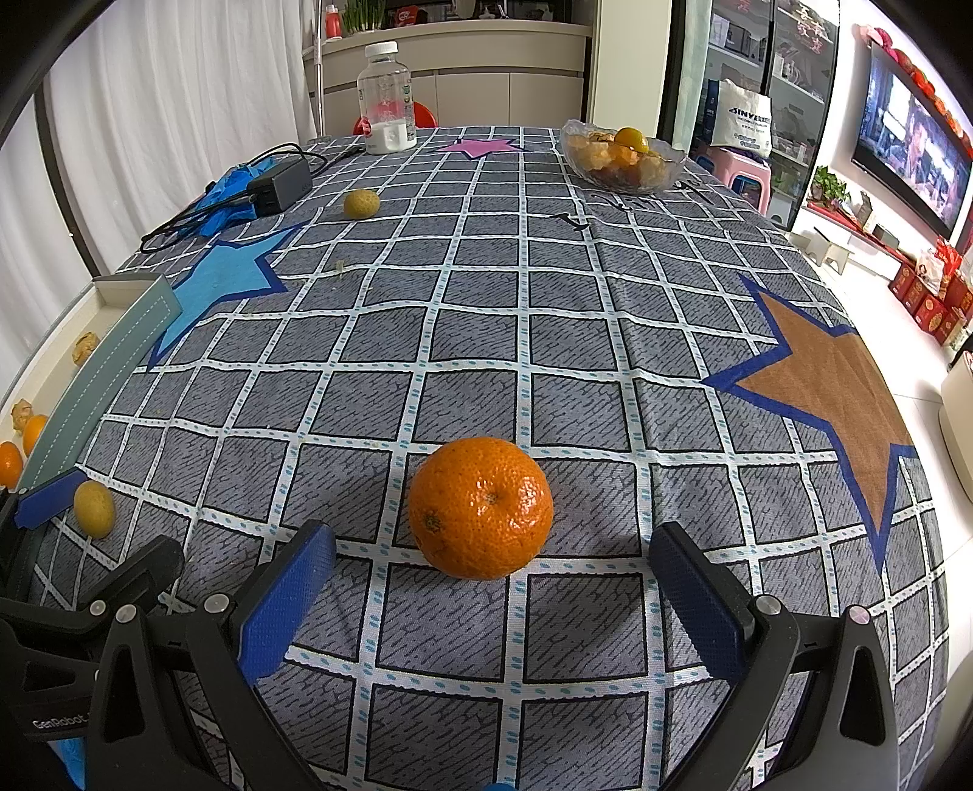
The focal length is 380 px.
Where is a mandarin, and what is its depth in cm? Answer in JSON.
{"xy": [481, 508], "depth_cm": 8.8}
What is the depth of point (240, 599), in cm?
6.2
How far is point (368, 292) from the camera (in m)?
0.186
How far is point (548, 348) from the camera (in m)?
0.159
